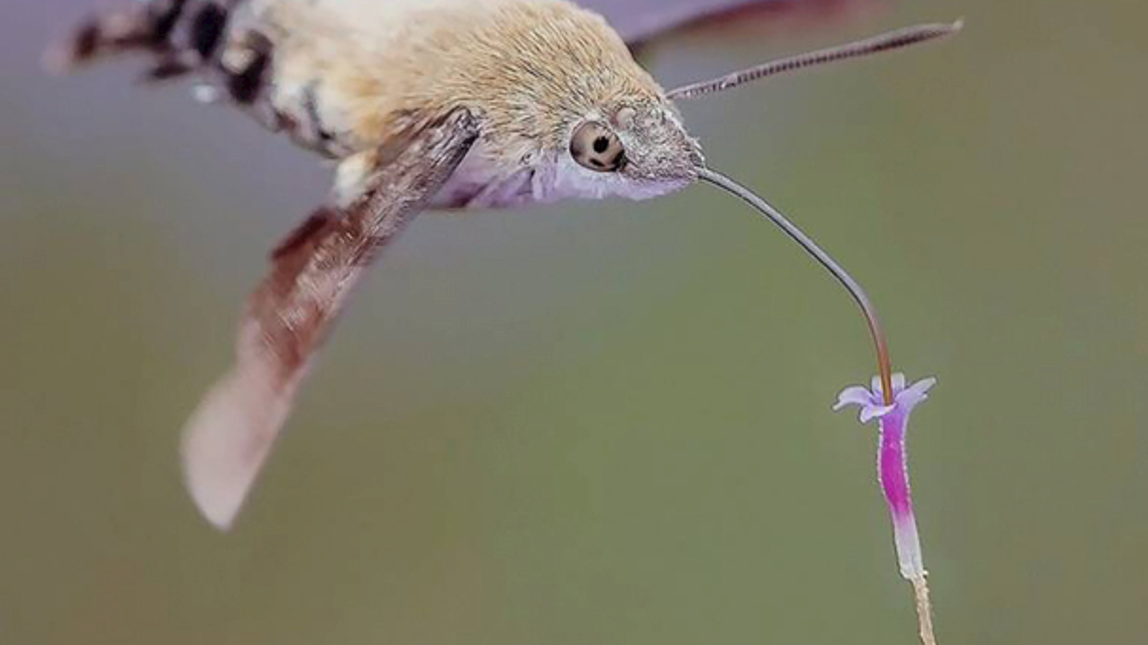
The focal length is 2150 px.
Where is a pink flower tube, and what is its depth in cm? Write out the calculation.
Position in the image: (895, 458)
Edges: (891, 375), (912, 581)
Span in the image = √((912 - 891)² + (581 - 375)²) = 207 px
Real span ≈ 1.1 cm
Depth = focal length × real span / span in the image = 2150 × 1.1 / 207 = 11.4 cm
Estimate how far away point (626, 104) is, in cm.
10.5
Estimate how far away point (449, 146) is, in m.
0.104
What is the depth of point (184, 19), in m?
0.123
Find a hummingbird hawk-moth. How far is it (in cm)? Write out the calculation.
Position in the image: (422, 129)
Edges: (57, 69), (948, 29)
Span in the image = √((948 - 57)² + (69 - 29)²) = 892 px
Real span ≈ 4.5 cm
Depth = focal length × real span / span in the image = 2150 × 4.5 / 892 = 10.8 cm
